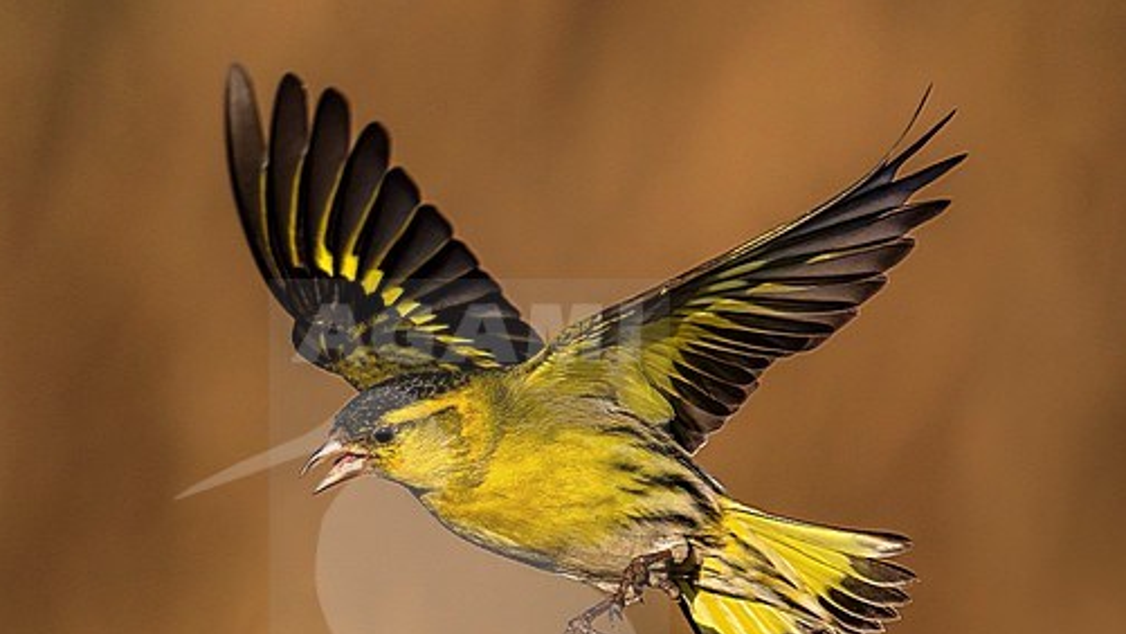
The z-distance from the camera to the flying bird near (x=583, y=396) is 54.7 centimetres.
